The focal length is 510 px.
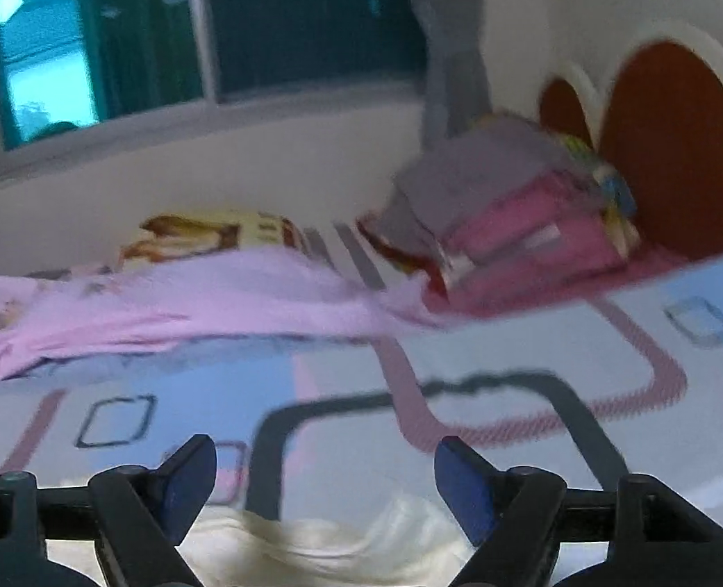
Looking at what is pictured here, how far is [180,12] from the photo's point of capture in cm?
147.1

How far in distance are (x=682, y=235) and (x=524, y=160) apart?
44.7cm

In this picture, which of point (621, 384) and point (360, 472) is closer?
point (360, 472)

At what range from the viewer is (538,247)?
111.5cm

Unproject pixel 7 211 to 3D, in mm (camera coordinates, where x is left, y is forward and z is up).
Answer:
(1236, 1500, 307)

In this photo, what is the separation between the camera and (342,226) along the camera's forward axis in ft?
5.568

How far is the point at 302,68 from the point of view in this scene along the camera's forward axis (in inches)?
63.59

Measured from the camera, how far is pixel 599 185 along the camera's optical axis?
1162 millimetres

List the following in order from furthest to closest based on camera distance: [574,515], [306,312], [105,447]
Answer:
[306,312] → [105,447] → [574,515]

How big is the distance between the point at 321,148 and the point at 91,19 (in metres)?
0.936

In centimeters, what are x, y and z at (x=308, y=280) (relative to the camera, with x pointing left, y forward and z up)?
(7.3, 72.2, 1.8)

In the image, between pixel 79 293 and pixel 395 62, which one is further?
pixel 395 62

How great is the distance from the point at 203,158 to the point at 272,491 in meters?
1.487

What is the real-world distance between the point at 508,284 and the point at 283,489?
0.884m

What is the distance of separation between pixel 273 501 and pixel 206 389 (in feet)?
0.502

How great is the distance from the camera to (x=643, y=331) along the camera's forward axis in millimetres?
430

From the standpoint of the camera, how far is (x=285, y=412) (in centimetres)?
38.8

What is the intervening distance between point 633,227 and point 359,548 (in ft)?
4.104

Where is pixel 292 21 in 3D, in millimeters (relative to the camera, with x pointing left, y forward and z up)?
(213, 1551, 912)

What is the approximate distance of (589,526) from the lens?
82 mm

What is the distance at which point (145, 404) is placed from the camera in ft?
1.354

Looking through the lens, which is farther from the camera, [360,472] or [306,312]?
[306,312]

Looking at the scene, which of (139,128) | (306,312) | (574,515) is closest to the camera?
(574,515)
